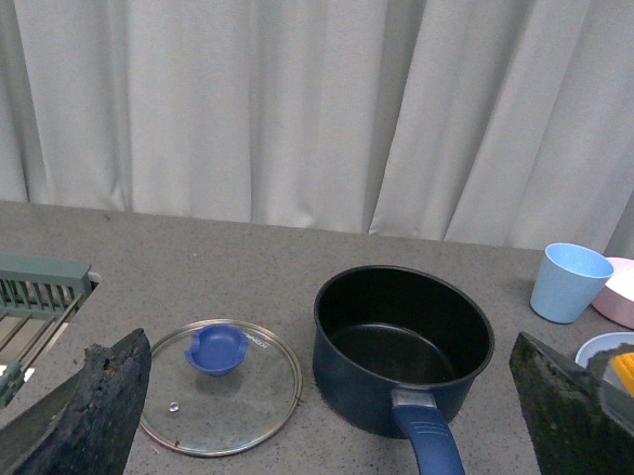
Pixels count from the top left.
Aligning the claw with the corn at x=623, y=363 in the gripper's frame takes 31 centimetres right and 21 centimetres down.
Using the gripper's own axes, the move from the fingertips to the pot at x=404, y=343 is 12 centimetres right, 26 centimetres down and 30 centimetres forward.
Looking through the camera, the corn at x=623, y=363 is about 40 centimetres away.
